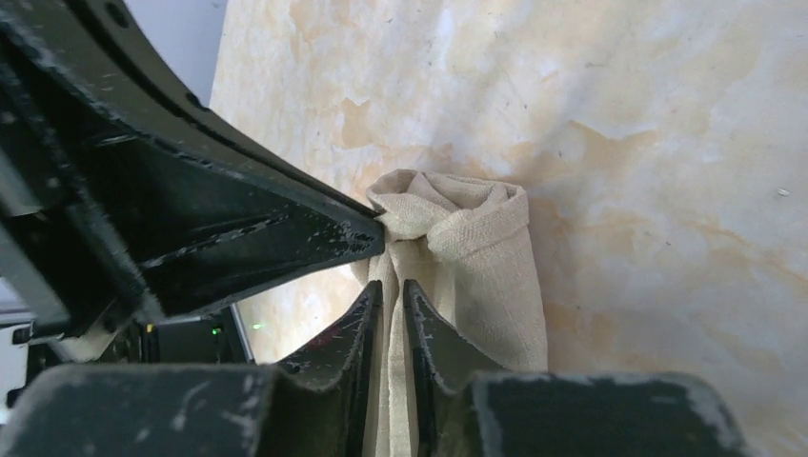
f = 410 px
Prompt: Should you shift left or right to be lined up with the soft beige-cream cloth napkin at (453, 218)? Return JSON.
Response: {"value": "right"}

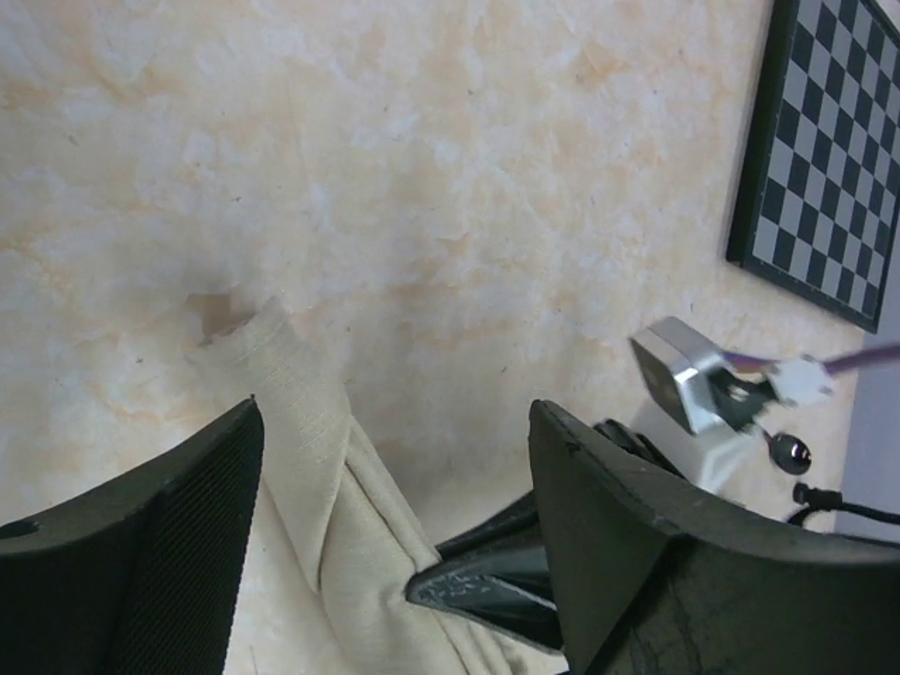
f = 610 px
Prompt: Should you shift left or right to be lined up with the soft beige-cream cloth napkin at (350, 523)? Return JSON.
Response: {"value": "left"}

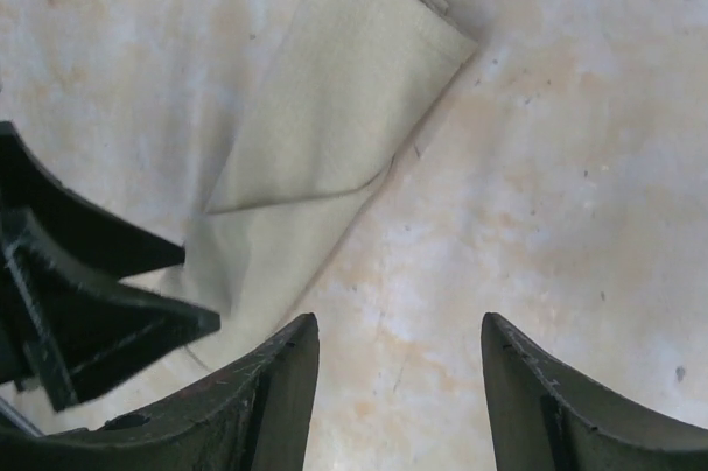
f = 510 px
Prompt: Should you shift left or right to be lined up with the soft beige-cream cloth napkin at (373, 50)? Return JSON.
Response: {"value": "left"}

